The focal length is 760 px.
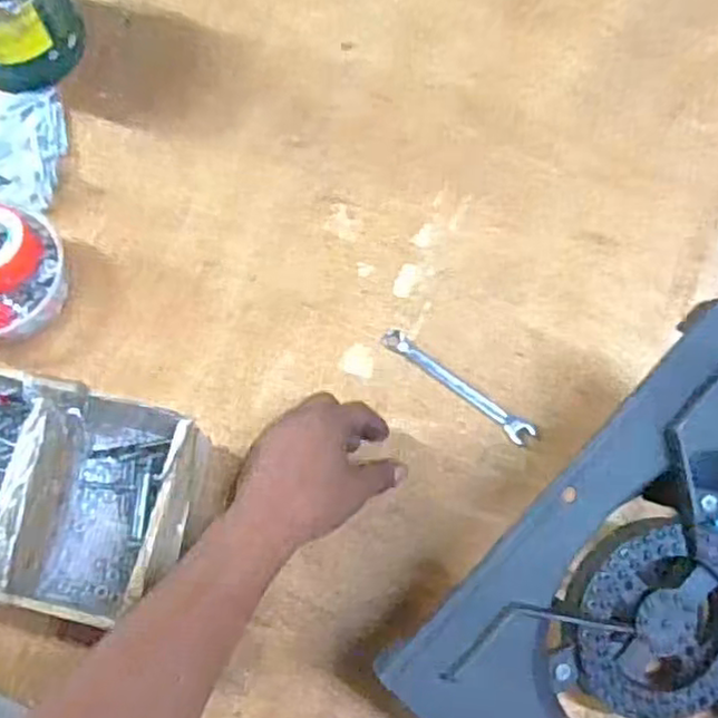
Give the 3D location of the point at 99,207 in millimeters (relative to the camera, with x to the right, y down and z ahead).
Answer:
(-214, -119, 656)

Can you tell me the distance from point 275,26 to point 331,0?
0.06 m

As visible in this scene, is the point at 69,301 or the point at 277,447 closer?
the point at 277,447

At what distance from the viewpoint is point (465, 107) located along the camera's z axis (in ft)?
2.23

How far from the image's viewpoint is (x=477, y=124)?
2.214 feet

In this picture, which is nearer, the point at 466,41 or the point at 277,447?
the point at 277,447

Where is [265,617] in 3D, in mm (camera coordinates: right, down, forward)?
(-68, 189, 529)

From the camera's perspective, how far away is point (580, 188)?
649mm

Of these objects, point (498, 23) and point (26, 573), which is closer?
point (26, 573)

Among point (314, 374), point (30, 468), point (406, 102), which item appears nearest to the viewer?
point (30, 468)

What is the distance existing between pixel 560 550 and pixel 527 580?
2.7 cm

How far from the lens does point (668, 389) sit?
1.442 feet

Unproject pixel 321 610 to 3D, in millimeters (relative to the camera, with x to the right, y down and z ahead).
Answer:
(-27, 186, 535)

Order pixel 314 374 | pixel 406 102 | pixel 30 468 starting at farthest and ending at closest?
pixel 406 102, pixel 314 374, pixel 30 468

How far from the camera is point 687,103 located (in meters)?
0.67

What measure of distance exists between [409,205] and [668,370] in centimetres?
28.5

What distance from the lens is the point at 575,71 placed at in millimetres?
681

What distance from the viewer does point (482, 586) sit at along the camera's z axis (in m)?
0.41

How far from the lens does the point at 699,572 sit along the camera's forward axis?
486 mm

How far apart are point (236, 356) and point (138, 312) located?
89 mm

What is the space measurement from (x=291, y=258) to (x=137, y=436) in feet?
0.62

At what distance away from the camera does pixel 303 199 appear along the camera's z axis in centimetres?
64.9

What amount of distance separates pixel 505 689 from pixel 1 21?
23.75 inches
